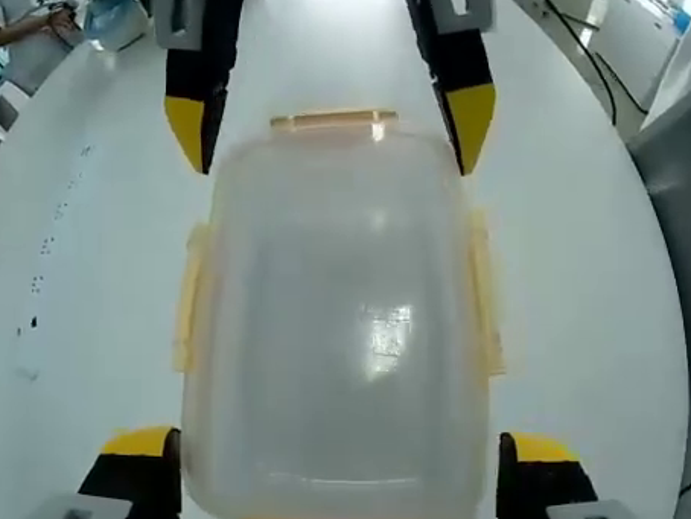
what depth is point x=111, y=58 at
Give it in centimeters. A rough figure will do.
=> 42 centimeters
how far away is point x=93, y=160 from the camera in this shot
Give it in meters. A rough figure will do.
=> 0.28 meters
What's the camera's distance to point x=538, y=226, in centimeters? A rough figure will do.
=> 20 centimeters
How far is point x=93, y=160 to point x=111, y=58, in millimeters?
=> 375 millimeters
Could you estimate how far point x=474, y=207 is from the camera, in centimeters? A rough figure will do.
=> 20 centimeters
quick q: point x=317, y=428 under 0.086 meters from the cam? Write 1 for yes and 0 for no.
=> 0
